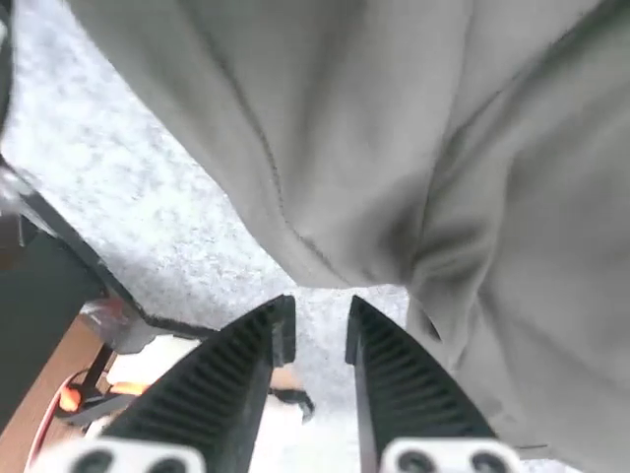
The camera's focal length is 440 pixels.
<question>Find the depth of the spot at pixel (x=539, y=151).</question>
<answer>5.4in from the camera.</answer>
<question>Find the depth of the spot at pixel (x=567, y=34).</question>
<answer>4.5in from the camera.</answer>
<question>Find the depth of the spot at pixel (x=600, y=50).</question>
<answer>4.5in from the camera.</answer>
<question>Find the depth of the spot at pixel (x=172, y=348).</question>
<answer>8.9in from the camera.</answer>
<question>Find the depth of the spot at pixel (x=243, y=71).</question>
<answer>5.1in from the camera.</answer>
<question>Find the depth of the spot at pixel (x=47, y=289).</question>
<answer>7.1in from the camera.</answer>
